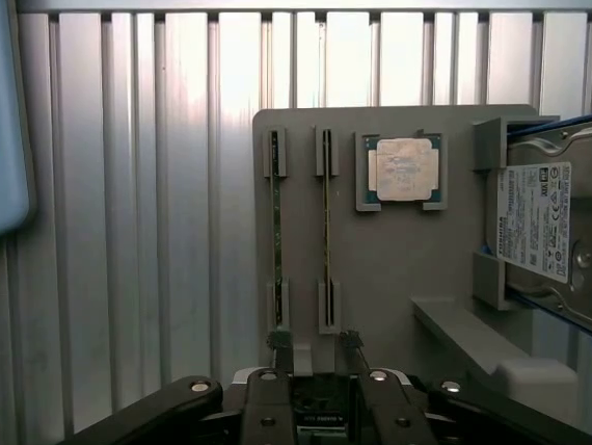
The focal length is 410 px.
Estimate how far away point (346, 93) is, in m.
0.303
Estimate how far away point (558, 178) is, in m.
0.211
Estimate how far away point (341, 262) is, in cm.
30.3
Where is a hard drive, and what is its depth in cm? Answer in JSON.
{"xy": [554, 203], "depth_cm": 21.6}
